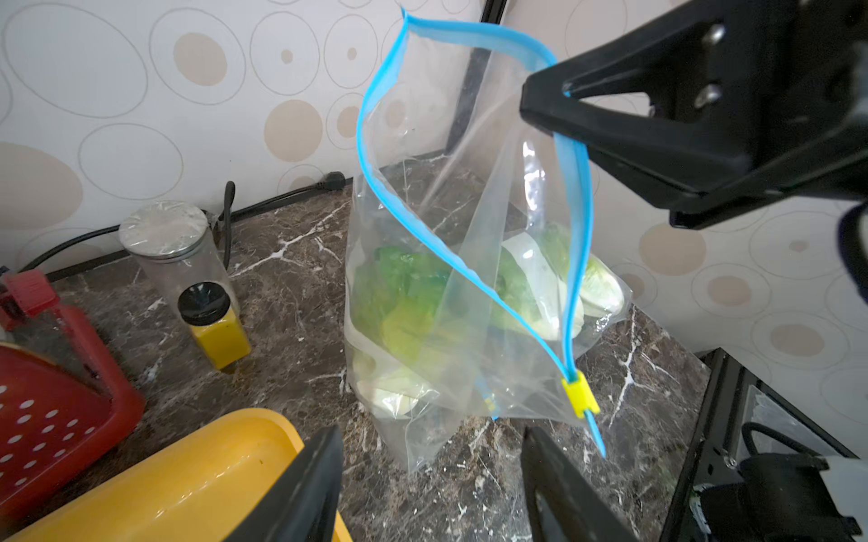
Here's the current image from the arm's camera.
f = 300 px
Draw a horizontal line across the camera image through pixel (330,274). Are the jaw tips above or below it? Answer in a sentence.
The jaw tips appear below pixel (330,274) in the camera image.
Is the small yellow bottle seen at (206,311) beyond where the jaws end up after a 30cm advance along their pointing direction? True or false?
False.
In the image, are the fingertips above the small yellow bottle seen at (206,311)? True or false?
False.
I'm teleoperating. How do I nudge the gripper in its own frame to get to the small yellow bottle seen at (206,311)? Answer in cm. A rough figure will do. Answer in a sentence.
You'd move 22cm left, 8cm down and 19cm forward.
